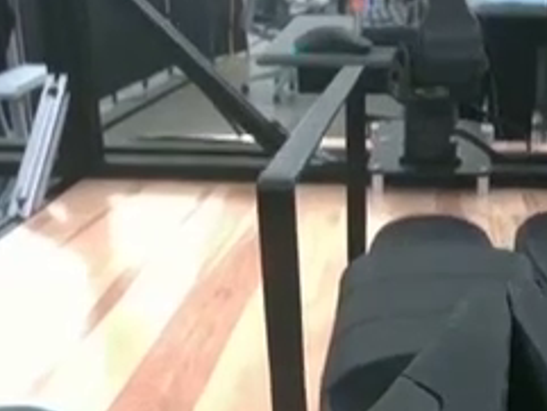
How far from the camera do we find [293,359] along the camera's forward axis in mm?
234

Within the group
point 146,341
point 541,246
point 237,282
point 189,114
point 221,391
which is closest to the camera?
point 541,246

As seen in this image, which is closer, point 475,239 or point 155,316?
point 475,239

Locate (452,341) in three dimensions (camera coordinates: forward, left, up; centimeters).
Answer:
(8.2, -2.0, -1.5)

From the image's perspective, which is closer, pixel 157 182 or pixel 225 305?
pixel 225 305

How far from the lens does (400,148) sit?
777 millimetres

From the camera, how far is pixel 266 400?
1.386ft

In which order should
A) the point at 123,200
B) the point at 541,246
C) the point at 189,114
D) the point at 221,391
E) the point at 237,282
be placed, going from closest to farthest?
1. the point at 541,246
2. the point at 221,391
3. the point at 237,282
4. the point at 123,200
5. the point at 189,114

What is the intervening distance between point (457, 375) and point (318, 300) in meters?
0.457

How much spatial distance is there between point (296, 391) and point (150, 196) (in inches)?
21.01

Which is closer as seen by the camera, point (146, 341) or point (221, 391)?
point (221, 391)

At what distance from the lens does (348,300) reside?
32.7 centimetres

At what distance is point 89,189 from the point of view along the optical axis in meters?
0.785

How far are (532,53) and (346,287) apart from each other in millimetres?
833

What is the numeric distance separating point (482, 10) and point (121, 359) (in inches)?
32.90

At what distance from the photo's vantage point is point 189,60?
75.4 cm

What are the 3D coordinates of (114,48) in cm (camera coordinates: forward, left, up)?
(85.3, 16.7, 17.1)

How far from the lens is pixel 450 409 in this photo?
66mm

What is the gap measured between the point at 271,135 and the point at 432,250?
436 mm

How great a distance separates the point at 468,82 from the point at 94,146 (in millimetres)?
388

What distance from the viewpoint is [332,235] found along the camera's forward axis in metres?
0.636

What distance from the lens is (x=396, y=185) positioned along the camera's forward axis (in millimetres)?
738

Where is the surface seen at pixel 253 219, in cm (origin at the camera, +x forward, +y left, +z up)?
(68.1, 1.5, -1.2)
